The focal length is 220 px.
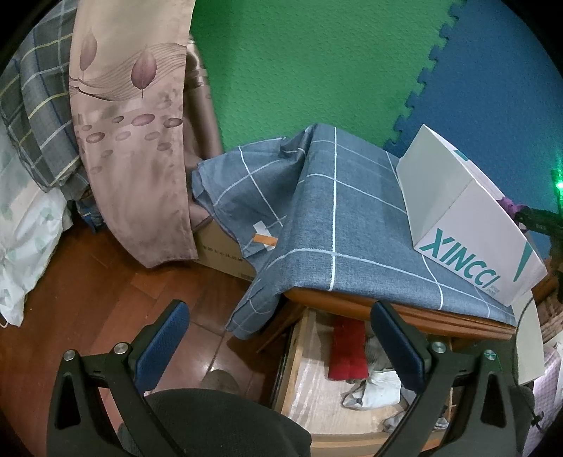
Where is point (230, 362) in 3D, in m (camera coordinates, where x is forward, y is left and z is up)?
(0.513, 0.136, -0.339)

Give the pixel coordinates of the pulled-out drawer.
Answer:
[303,352]

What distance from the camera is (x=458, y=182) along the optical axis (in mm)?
165

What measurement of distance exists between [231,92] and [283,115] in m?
0.158

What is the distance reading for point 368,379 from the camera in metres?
0.320

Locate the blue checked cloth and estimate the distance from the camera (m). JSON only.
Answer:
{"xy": [338, 218], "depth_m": 0.217}

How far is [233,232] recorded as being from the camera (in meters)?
0.498

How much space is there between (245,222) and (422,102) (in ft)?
1.719

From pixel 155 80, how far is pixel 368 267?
0.514 m

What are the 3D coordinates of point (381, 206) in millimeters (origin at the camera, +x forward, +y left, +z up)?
(263, -134, 43)

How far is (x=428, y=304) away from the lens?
6.55 inches

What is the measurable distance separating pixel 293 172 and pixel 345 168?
14.4cm

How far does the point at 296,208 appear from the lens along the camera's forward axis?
230mm

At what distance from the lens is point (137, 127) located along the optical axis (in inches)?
13.85

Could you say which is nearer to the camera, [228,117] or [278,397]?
[278,397]

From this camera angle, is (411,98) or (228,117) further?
(228,117)

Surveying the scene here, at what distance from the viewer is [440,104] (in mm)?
335

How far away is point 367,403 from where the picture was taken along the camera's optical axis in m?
0.288

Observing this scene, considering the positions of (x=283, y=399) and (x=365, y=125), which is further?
(x=365, y=125)

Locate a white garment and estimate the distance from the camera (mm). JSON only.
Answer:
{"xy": [380, 387], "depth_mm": 311}
